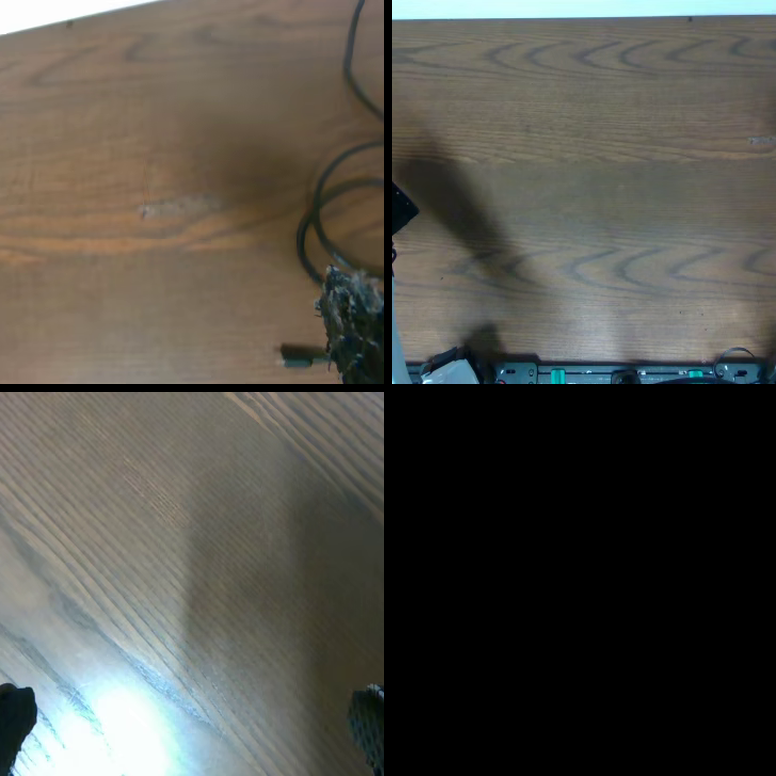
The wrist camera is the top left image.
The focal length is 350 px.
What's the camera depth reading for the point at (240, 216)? That's 343 mm.
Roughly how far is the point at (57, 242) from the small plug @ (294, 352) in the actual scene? My estimate is 242 mm.
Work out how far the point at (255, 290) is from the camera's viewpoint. Around 315 mm.
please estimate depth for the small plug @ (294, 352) Close to 294 mm.
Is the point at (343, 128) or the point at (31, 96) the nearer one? The point at (343, 128) is in front.
